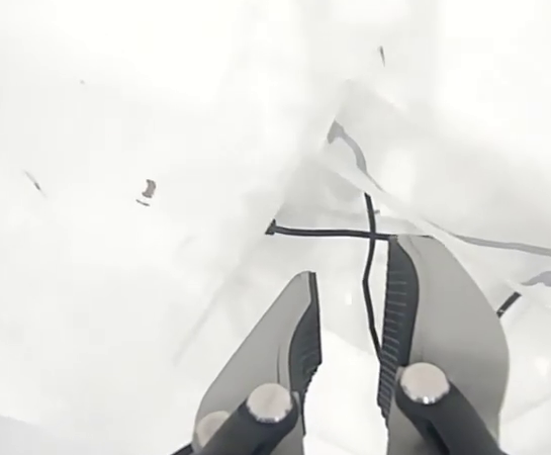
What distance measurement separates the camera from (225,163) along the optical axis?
15.2 centimetres

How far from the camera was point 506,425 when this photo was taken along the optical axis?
0.624 feet

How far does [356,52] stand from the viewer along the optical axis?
123 mm

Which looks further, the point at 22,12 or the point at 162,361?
the point at 162,361

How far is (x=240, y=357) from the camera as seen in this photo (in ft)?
0.331

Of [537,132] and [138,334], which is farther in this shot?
[138,334]

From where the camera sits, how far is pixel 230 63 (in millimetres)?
134

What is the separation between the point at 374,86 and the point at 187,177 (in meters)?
0.066

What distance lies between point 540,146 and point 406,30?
4.6cm

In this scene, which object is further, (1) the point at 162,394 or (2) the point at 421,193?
(1) the point at 162,394

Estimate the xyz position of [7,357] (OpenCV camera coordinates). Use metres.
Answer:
(-0.139, 0.067, 0.254)

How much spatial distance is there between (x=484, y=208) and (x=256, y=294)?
8.7 cm

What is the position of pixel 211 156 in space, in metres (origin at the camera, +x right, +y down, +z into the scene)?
(-0.018, -0.022, 0.152)

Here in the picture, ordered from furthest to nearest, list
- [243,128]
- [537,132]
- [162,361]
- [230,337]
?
[162,361] → [230,337] → [243,128] → [537,132]

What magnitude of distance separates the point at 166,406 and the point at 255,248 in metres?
0.124

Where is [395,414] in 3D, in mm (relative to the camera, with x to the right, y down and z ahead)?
(22, 33, 81)

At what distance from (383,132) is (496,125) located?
0.030 m

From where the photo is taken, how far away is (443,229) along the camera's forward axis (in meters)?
0.145

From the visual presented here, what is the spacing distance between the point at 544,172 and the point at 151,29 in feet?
0.371

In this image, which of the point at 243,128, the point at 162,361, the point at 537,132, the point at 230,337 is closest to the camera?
the point at 537,132

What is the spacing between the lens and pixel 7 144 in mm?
170

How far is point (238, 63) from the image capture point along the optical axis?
0.133 m

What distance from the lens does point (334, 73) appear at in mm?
128
